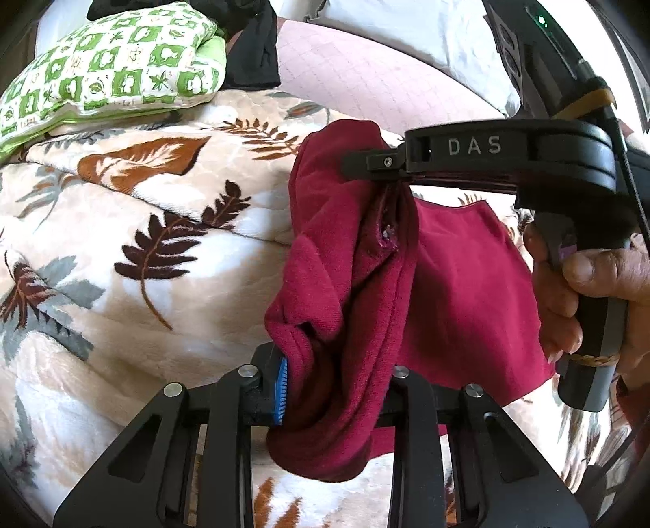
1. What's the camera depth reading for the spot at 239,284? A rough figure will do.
approximately 18 centimetres
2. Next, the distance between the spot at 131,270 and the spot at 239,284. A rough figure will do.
approximately 9 centimetres
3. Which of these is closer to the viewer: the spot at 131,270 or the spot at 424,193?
the spot at 131,270
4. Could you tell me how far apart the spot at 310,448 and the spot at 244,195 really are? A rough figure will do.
approximately 22 centimetres
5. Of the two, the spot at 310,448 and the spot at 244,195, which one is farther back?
the spot at 244,195
